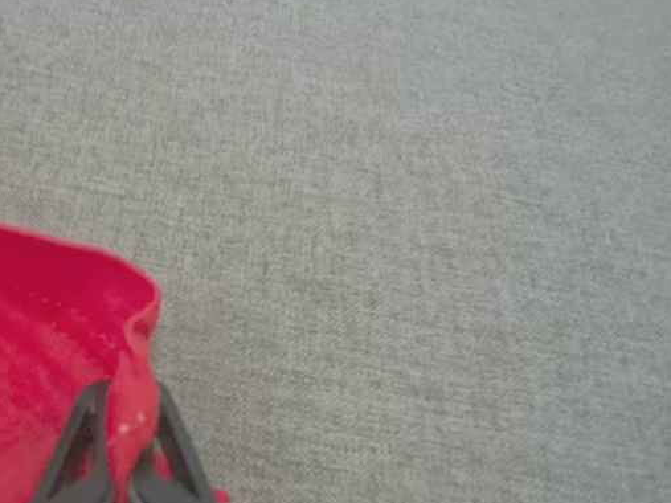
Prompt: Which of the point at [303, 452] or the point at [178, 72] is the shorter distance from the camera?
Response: From the camera's viewpoint, the closer of the point at [303, 452] and the point at [178, 72] is the point at [303, 452].

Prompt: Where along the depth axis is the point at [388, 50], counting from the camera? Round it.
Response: In this image, the depth of the point at [388, 50] is roughly 20 centimetres.

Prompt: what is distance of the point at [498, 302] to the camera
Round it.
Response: From the look of it, the point at [498, 302] is 15 centimetres from the camera.

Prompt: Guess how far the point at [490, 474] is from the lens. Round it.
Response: Relative to the camera, the point at [490, 474] sits at a depth of 12 centimetres.

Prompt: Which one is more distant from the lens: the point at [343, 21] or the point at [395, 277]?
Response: As for the point at [343, 21] and the point at [395, 277], the farther away is the point at [343, 21].

